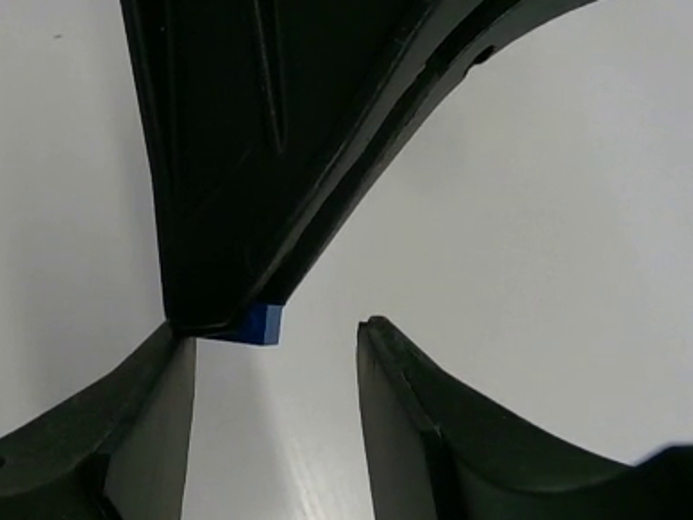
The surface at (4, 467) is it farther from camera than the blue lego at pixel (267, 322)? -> No
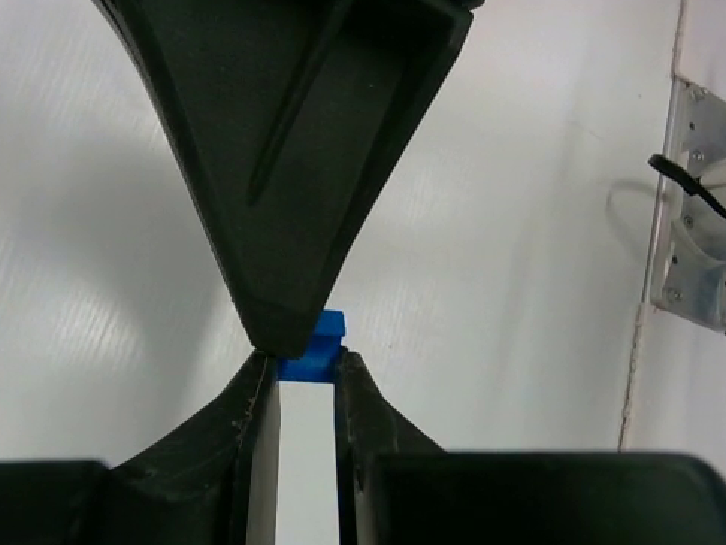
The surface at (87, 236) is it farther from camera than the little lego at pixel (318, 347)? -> Yes
